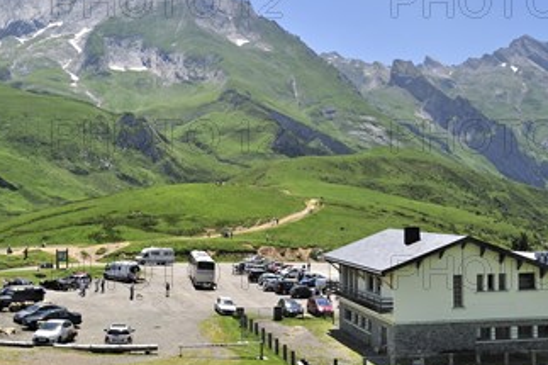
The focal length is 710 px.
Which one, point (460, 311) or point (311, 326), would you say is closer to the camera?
point (460, 311)

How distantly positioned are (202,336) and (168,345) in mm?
5227

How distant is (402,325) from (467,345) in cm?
620

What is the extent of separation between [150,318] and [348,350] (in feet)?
72.6

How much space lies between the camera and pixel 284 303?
80.0m

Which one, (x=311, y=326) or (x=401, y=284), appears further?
(x=311, y=326)

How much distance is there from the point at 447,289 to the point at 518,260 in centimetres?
746

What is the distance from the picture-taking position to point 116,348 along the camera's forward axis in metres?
54.8

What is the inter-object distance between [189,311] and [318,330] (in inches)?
610

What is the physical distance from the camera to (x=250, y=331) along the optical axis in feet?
226

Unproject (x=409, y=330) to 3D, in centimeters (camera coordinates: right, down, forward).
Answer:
(1135, 1249, 6092)

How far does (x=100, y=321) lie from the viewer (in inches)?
2809

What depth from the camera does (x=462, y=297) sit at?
6301 cm

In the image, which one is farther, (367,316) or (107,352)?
(367,316)

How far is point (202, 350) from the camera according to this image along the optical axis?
57673 mm

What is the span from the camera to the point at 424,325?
61.2 meters

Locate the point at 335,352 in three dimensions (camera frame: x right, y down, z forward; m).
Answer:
(5.23, 14.77, 62.18)

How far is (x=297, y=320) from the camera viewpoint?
77757 millimetres

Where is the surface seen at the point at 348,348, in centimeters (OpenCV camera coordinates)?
(660, 1493, 6420)

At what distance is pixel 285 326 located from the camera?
7351 cm

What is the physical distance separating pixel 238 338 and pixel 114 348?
45.1 ft
